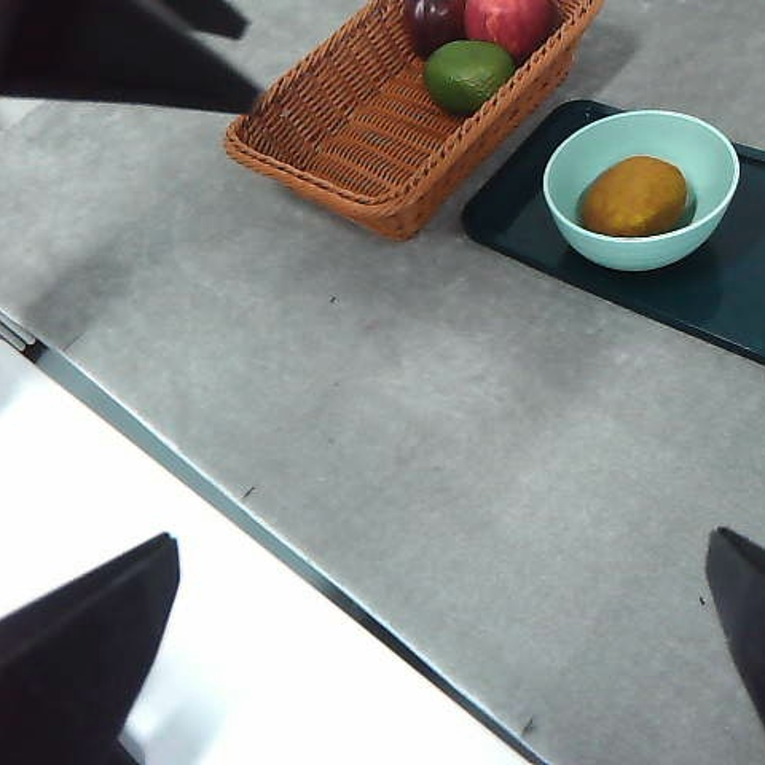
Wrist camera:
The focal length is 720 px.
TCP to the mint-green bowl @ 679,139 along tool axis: 40.7 cm.
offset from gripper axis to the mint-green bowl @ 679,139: Right 15.9 cm / up 4.8 cm.
